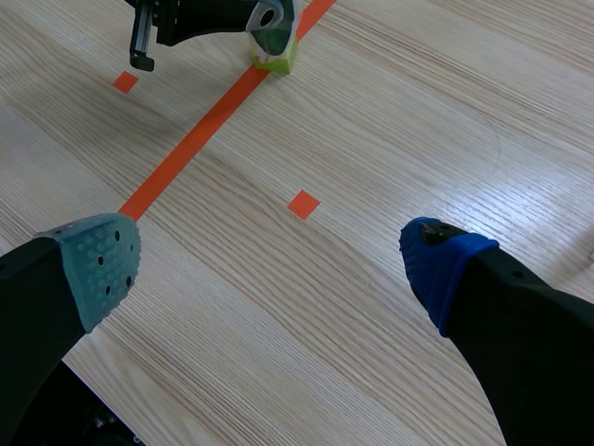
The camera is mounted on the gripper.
In camera coordinates, the card at [277, 34] has a depth of 0.303 m.
Judging by eye, pixel [484, 78] is 0.327 m from the camera.
Judging by eye, pixel [248, 84] is 0.347 m from the camera.
The card at [277, 34] lies at a distance from pixel [248, 84] of about 0.059 m.
The Euclidean distance from pixel [426, 77] to pixel [494, 50] measures 0.070 m.
The distance between the lens and pixel [395, 100] is 0.328 m.
Measured in 3D, the distance from pixel [395, 100] to pixel [484, 78] is 0.084 m.
The Euclidean distance from pixel [228, 36] to pixel [457, 199] measures 0.269 m.
